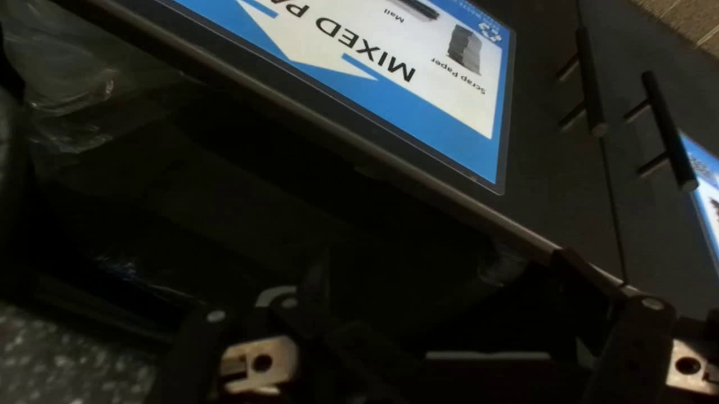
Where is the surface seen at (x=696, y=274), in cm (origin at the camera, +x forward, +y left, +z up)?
(29.1, -23.7, -4.9)

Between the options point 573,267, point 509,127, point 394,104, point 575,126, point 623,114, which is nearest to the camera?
point 573,267

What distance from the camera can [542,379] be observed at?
0.273 ft

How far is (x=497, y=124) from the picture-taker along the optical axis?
0.943ft

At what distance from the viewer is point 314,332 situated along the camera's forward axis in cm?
9.8

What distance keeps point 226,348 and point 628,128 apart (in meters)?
0.408

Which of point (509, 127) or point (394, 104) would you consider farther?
point (509, 127)

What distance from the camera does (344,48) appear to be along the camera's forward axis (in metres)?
0.260

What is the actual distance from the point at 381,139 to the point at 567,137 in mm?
176

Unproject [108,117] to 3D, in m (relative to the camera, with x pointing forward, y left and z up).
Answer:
(0.344, 0.211, 0.073)

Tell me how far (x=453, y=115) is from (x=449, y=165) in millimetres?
46

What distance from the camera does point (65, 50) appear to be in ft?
0.900

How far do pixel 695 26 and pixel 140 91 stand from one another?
0.859 meters

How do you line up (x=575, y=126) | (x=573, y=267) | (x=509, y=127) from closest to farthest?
(x=573, y=267), (x=509, y=127), (x=575, y=126)

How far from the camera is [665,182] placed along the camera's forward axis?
0.350 meters

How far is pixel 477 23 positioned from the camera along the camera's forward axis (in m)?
0.370

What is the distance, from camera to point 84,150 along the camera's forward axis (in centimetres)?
35.4

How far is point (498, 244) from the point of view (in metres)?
0.287

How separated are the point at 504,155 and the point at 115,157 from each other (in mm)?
343

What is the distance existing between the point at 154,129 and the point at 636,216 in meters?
0.405

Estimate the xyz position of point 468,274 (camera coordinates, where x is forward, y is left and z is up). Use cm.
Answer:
(32.4, -8.4, -5.5)

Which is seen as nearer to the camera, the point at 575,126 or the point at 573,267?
the point at 573,267
